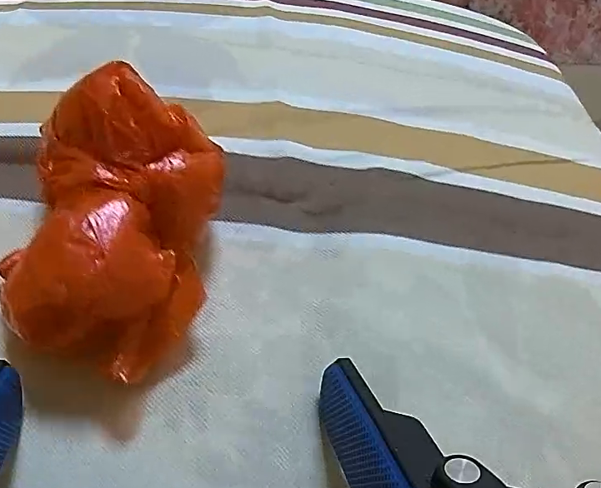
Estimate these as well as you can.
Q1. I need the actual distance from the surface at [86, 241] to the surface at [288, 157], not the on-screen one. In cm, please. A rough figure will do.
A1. Close to 9 centimeters.

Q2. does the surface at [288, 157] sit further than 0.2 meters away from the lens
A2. no

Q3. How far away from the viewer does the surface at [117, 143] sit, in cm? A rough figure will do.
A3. About 12 centimeters from the camera.

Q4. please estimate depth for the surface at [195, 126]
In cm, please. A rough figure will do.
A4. 13 centimeters.

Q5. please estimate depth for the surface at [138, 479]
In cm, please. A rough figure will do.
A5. Roughly 10 centimeters from the viewpoint.

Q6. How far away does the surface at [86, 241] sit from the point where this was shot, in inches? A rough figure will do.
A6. The camera is 4 inches from the surface at [86, 241].

